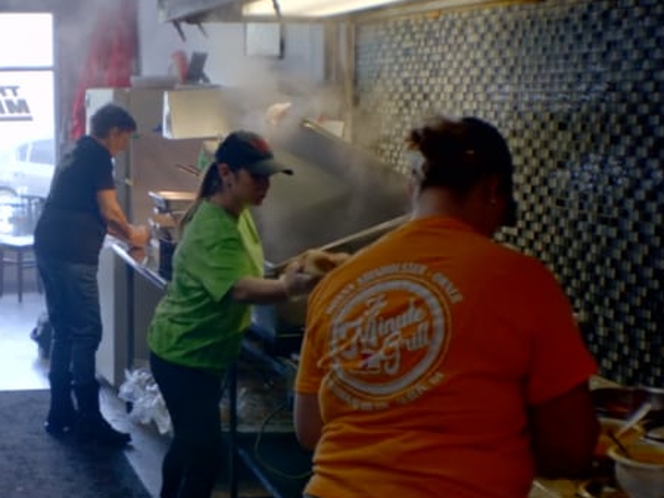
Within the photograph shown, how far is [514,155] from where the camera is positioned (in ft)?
11.4

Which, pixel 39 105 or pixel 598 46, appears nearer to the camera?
pixel 598 46

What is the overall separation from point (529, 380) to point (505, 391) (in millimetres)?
37

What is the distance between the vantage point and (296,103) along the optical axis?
4.93m

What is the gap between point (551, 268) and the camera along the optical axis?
11.2ft

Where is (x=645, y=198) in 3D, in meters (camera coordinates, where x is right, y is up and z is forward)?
(0.69, 0.11, 2.95)

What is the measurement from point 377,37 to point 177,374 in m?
1.50

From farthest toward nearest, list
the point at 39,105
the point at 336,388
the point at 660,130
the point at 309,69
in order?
the point at 39,105 > the point at 309,69 > the point at 660,130 > the point at 336,388

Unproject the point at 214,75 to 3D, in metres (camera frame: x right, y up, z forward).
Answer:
(-0.70, 1.03, 7.34)

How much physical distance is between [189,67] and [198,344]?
3.42m

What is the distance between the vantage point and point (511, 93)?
137 inches

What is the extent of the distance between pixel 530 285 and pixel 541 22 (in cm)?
160

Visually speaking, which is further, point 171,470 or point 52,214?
point 52,214

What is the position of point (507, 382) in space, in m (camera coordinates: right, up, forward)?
(0.25, -0.19, 1.86)

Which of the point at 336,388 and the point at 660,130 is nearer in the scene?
the point at 336,388

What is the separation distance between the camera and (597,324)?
3.22m

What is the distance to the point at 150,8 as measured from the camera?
29.0 ft

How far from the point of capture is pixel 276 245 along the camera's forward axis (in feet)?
13.4

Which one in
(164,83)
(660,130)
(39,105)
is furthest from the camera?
(39,105)

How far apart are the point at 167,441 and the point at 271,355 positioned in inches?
76.6

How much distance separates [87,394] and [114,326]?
0.56 metres

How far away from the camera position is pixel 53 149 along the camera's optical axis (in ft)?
32.9

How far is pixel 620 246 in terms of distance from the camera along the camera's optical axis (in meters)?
3.07
